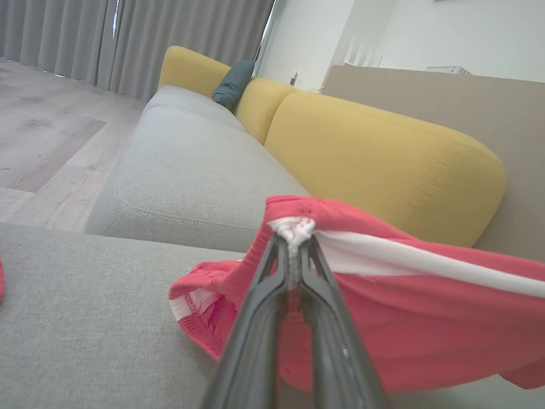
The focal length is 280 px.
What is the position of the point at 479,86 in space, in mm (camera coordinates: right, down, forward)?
(665, -381, 844)

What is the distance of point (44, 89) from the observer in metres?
2.271

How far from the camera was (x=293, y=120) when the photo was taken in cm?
131.8

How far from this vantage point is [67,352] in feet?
0.625

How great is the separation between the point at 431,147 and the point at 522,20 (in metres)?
0.923

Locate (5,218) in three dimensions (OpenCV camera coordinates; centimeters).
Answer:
(-77.5, 4.2, 82.3)

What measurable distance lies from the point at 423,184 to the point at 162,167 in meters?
0.587

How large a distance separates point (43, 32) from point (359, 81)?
10.521 feet

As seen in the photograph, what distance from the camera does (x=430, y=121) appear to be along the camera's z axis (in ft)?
3.247

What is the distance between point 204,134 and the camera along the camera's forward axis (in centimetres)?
103.7

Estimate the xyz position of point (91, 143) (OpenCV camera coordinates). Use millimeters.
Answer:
(-999, -338, 1593)

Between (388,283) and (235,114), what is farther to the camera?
(235,114)

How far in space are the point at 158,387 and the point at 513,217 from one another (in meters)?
0.875

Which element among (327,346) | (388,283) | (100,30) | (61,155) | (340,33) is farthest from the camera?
(100,30)

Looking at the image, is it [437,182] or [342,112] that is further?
[342,112]

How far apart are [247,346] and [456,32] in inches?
67.62

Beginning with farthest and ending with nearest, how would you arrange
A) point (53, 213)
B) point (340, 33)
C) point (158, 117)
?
1. point (340, 33)
2. point (158, 117)
3. point (53, 213)

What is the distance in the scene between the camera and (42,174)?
1126 mm

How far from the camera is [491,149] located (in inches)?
30.25

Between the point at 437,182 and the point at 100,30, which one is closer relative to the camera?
the point at 437,182

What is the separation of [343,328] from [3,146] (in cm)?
165.9

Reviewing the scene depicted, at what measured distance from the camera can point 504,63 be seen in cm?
102.7

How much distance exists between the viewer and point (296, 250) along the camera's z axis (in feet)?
0.302
